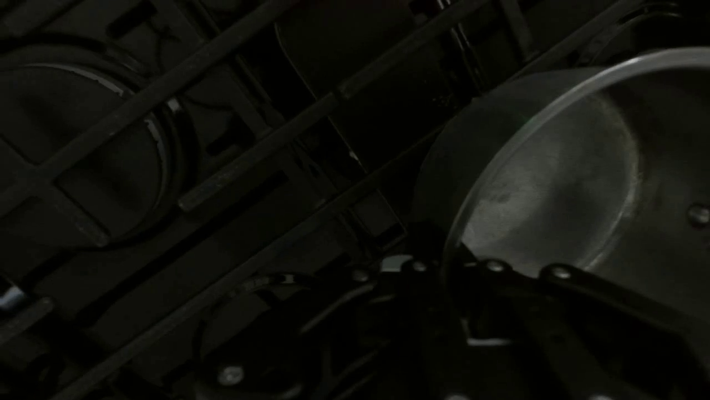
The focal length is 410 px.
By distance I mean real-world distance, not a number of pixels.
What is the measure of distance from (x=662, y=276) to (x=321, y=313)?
0.193 metres

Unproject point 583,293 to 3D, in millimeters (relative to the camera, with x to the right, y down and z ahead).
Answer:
(62, 25, 112)

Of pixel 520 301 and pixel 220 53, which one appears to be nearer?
pixel 520 301

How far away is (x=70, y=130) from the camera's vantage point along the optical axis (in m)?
0.220

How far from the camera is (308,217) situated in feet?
0.777

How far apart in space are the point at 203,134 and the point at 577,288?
21.9 centimetres

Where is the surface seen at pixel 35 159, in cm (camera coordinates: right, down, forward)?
(-17.1, -2.3, 21.7)

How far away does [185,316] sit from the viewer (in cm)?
23.8

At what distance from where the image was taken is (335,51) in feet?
0.785

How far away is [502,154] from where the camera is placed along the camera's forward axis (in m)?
0.130

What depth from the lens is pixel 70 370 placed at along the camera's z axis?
28.8 cm

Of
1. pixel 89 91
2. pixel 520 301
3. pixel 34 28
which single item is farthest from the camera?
pixel 89 91

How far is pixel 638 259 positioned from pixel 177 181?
26.6 cm

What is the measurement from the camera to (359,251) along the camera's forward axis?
0.266m

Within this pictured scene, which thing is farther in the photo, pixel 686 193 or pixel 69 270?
pixel 69 270

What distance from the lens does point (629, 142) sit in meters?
0.209

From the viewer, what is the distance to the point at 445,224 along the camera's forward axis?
0.472 ft

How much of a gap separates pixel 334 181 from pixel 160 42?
5.02 inches

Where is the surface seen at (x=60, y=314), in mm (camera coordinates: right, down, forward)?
(-202, 77, 277)

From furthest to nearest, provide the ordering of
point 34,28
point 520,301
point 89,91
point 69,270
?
point 69,270 → point 89,91 → point 34,28 → point 520,301

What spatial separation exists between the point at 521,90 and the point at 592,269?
5.12 inches

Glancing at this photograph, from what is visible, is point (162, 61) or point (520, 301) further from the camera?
point (162, 61)

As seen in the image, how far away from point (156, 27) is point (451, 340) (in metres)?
0.228
